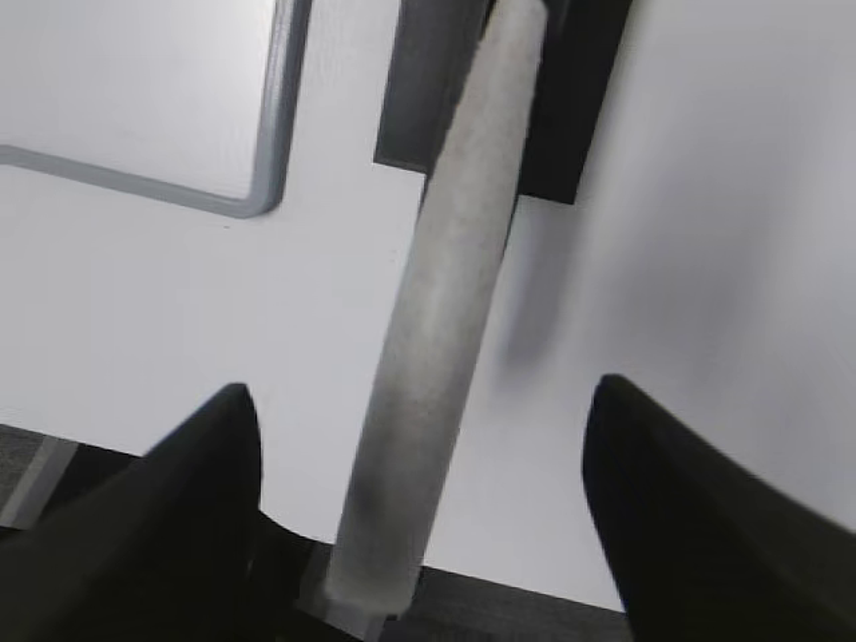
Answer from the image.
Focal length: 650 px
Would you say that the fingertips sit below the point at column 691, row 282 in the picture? yes
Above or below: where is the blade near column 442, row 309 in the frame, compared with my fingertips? above
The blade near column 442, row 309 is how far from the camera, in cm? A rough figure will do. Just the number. 12
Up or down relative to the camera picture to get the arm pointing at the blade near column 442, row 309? up
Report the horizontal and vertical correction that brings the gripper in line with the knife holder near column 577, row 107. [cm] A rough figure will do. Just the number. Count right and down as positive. [+6, -4]
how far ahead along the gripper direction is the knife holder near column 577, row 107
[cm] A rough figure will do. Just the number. 14
